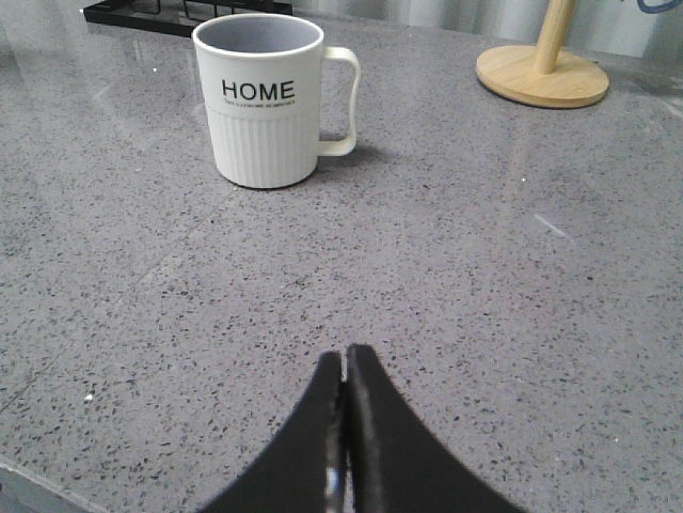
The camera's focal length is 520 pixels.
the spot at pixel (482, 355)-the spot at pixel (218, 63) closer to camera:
the spot at pixel (482, 355)
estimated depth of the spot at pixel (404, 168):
390 millimeters
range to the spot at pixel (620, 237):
327 millimeters
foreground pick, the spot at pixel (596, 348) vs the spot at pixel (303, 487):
the spot at pixel (303, 487)
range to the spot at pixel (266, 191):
359 millimeters
